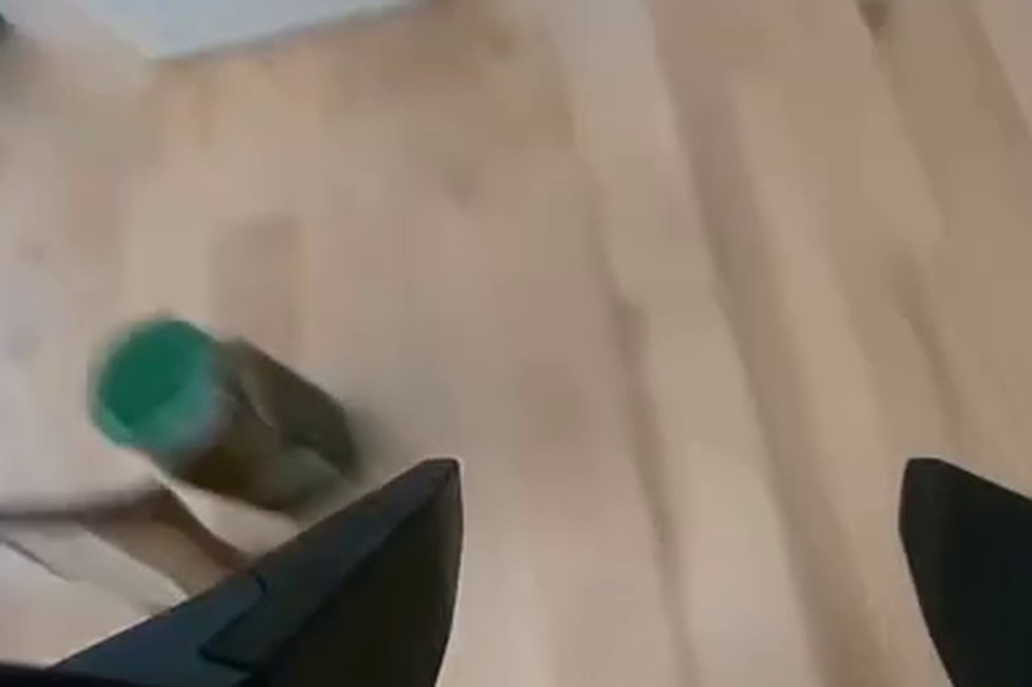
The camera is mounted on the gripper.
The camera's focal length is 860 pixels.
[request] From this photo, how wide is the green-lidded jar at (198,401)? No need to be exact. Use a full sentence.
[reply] To fit around the green-lidded jar at (198,401), the fingers should spread 5 centimetres.
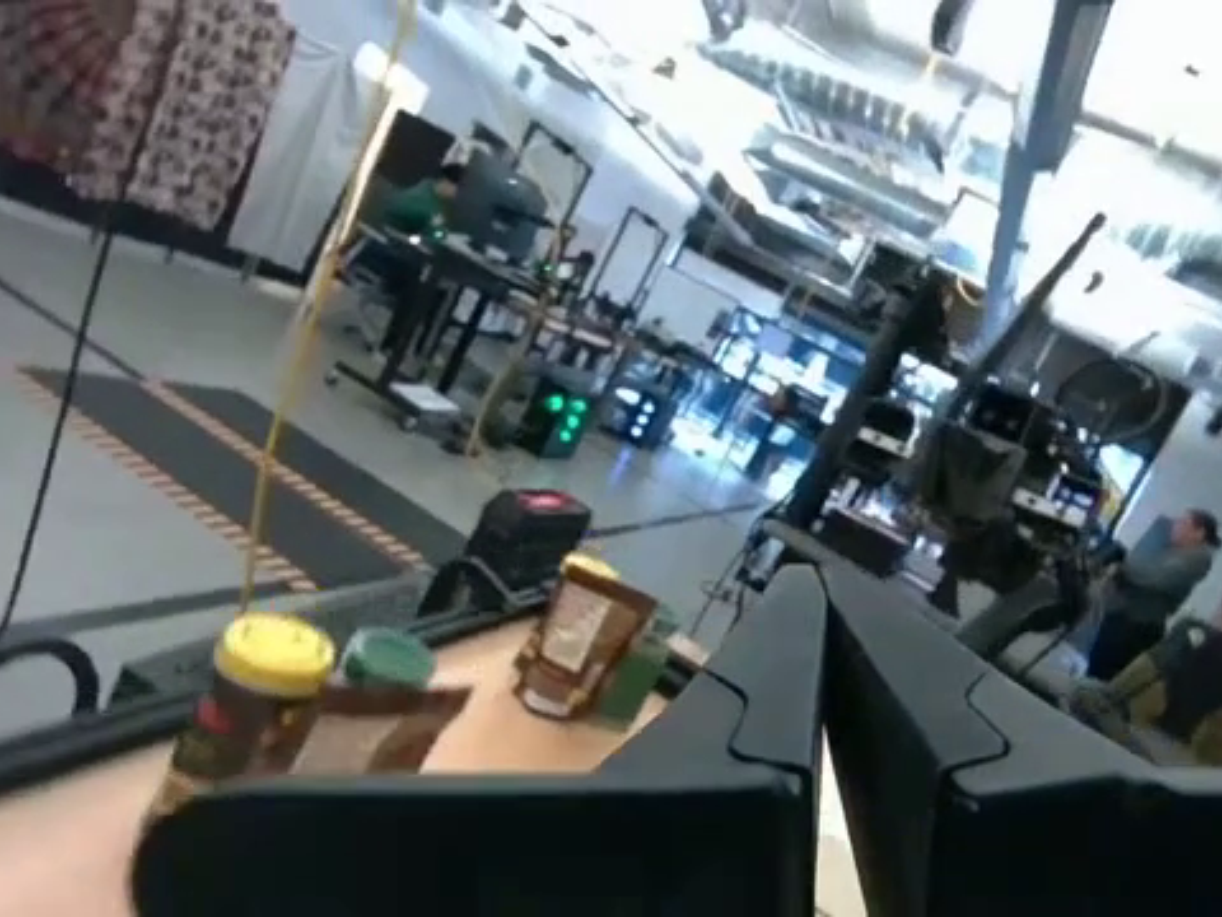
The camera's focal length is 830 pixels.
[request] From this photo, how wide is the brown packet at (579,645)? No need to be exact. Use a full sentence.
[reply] To fit around the brown packet at (579,645), the fingers should spread 7 centimetres.
